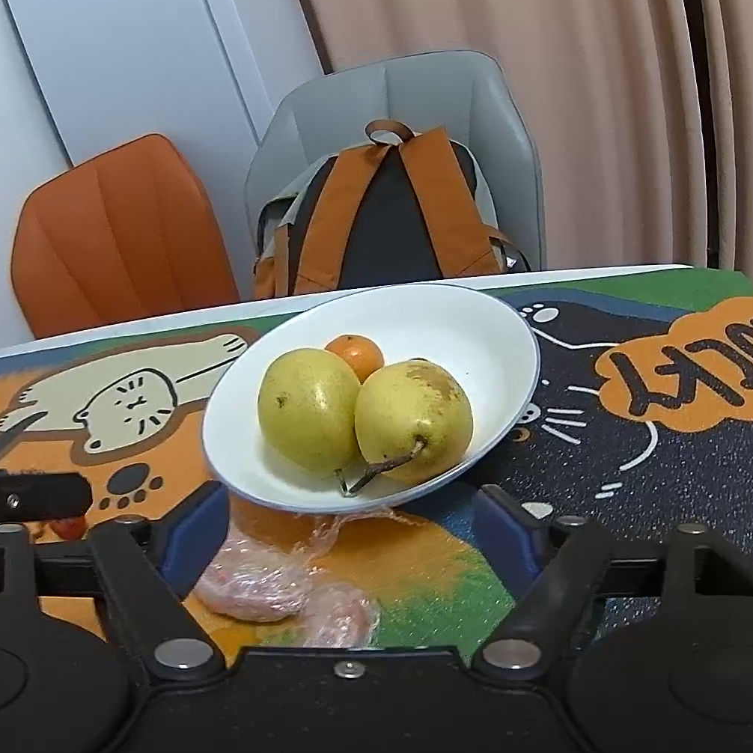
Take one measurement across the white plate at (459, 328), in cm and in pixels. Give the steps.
Physical size: about 20.0 cm
Edges: (210, 467), (531, 333)
Size in the image = sqrt((531 - 210)^2 + (467 - 333)^2) = 348 px
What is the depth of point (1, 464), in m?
0.449
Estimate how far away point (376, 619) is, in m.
0.239
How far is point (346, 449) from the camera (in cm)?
29.4
